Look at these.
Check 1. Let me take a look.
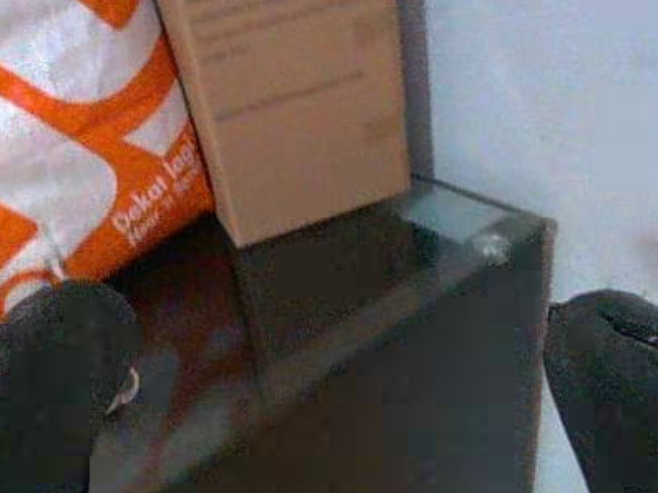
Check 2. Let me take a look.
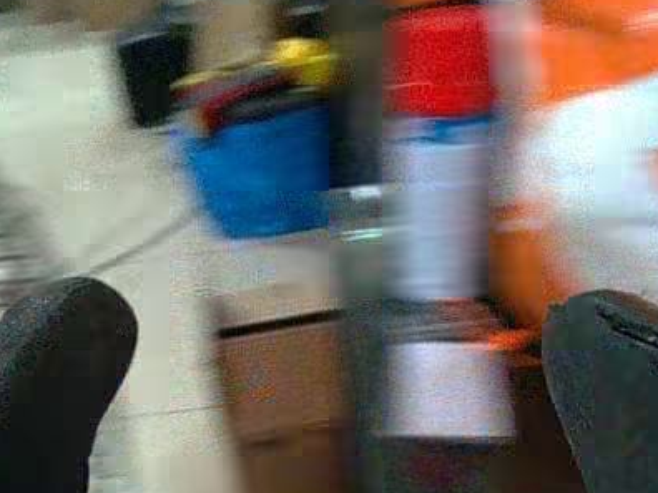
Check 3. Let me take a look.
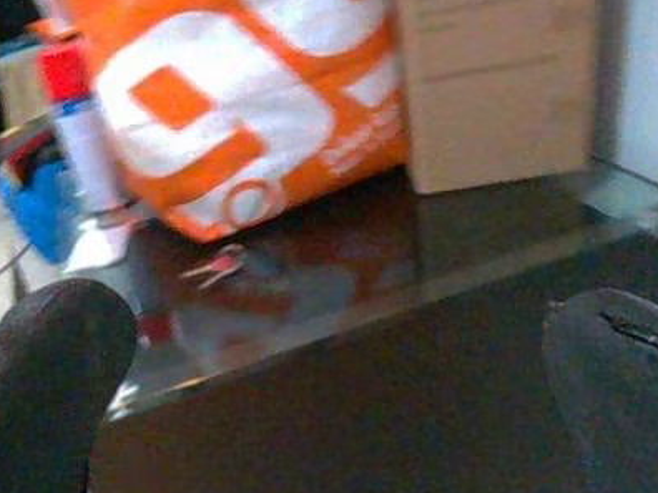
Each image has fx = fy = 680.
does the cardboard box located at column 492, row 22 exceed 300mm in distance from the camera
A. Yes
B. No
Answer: A
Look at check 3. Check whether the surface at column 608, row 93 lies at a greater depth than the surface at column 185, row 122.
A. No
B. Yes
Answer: B
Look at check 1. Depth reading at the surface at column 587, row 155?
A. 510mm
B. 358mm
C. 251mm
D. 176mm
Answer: A
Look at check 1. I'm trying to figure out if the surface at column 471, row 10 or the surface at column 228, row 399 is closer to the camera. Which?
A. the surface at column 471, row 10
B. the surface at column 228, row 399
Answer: B
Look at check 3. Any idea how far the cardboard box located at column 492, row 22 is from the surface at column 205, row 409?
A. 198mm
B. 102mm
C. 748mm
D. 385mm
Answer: D
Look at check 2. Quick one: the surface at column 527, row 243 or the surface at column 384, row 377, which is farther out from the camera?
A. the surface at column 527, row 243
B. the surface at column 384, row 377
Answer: B
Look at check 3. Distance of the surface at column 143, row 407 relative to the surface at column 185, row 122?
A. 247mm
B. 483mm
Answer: A
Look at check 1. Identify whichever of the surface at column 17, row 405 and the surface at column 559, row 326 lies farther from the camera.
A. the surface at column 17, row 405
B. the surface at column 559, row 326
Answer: B
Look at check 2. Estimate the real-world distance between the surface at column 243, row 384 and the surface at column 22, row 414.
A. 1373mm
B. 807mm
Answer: B
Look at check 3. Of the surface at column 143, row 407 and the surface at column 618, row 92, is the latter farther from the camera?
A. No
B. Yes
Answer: B
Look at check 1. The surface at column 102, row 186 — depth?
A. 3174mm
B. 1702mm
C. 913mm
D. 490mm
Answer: D
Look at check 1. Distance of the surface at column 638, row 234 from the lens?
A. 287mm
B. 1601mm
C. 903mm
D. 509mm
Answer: D
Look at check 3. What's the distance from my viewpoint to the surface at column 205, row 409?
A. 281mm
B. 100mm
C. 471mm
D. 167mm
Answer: C
